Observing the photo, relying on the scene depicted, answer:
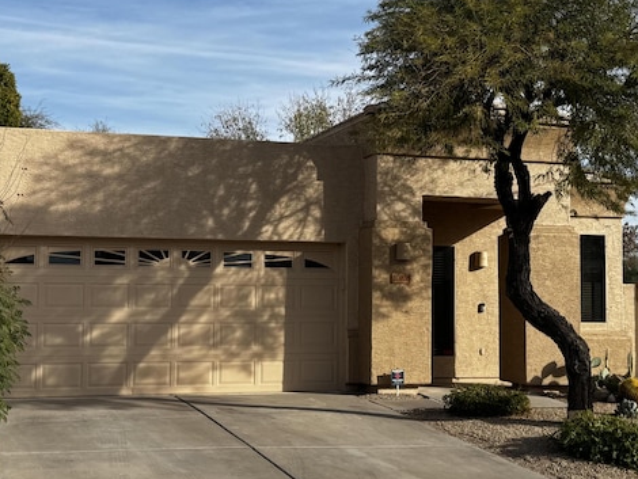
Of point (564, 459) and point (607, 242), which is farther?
point (607, 242)

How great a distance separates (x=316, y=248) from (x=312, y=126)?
19.2m

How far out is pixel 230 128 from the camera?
3806 cm

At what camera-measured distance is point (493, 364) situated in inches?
729

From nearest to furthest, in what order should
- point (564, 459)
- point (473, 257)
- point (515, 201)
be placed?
point (564, 459) → point (515, 201) → point (473, 257)

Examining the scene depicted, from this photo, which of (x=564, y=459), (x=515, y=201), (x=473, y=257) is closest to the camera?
(x=564, y=459)

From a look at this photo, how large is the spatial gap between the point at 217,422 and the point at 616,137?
6349 millimetres

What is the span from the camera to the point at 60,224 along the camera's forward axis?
51.1 feet

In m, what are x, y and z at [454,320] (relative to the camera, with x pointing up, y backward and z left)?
(-1.42, -18.36, -2.35)

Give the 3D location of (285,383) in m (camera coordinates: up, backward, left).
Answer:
(-2.30, -16.85, 0.53)

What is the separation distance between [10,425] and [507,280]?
22.8 feet

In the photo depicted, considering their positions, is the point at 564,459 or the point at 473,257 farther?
the point at 473,257

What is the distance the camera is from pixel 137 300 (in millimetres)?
16114

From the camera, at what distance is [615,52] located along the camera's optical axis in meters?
13.6

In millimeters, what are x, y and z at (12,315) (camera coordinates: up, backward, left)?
(-690, -9563, 2780)

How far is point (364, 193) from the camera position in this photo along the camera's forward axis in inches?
677

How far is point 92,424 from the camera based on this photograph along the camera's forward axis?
13338mm

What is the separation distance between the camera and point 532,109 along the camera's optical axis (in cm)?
1379

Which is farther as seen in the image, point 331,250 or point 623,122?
point 331,250

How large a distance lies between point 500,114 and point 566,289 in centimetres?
402

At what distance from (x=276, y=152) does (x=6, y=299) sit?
7.96 m

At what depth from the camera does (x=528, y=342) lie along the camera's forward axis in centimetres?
1742

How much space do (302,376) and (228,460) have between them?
5442 mm
